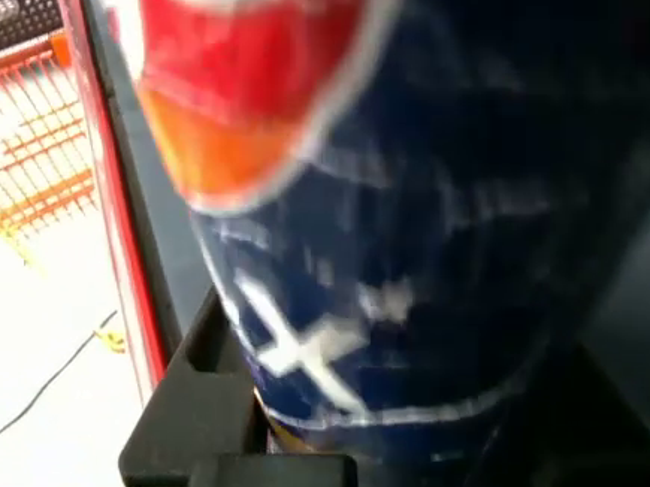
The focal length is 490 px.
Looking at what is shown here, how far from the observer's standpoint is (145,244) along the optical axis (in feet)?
0.741

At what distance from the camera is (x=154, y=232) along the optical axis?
0.752 feet

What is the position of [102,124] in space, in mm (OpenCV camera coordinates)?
(-126, -68, 277)

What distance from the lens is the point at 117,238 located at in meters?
0.230

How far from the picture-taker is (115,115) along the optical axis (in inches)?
11.27

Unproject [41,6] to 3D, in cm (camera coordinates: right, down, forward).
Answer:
(-33.1, -27.7, 56.8)

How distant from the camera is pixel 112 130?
27.9 cm

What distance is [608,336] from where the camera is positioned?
7.56 inches

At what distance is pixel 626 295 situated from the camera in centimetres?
20.3

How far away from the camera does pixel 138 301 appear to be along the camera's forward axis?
205 mm

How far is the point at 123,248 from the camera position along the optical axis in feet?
0.735
